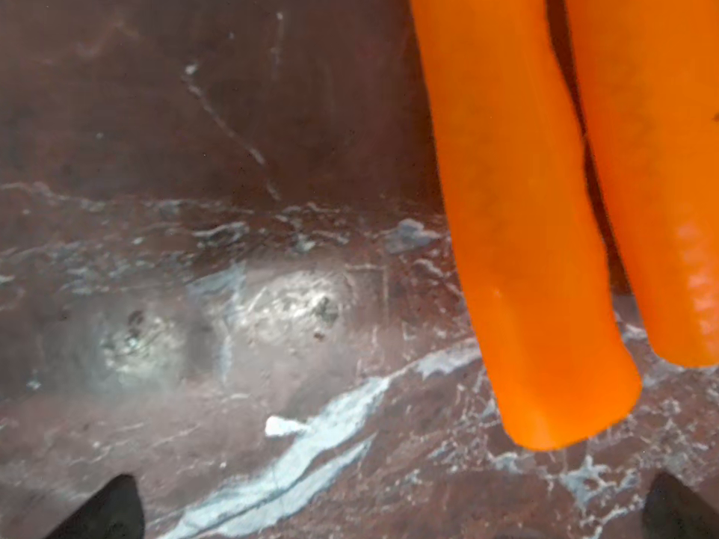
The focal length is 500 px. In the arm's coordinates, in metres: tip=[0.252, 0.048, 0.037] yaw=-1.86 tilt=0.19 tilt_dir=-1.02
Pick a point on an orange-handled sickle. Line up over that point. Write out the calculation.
Orange-handled sickle: pixel (530, 252)
Spot straight below the gripper: (380, 397)
Gap right in the image ≈ 0.025 m
Gap up in the image ≈ 0.043 m
Image right, in the arm's axes = (cos(yaw), sin(yaw)) = (cos(-1.86), sin(-1.86)) = (-0.285, -0.958)
Image up, in the arm's axes = (-sin(yaw), cos(yaw)) = (0.958, -0.285)
Move = gap right × image right + gap up × image up = 0.025 × (-0.285, -0.958) + 0.043 × (0.958, -0.285) = (0.034, -0.036) m
Goal = tip + move = (0.252, 0.048) + (0.034, -0.036) = (0.286, 0.012) m
Length of the move = √(0.034² + (-0.036)²) = 0.050 m
Already lined up (within 0.02 m)? 0.050 ≥ 0.02, so no
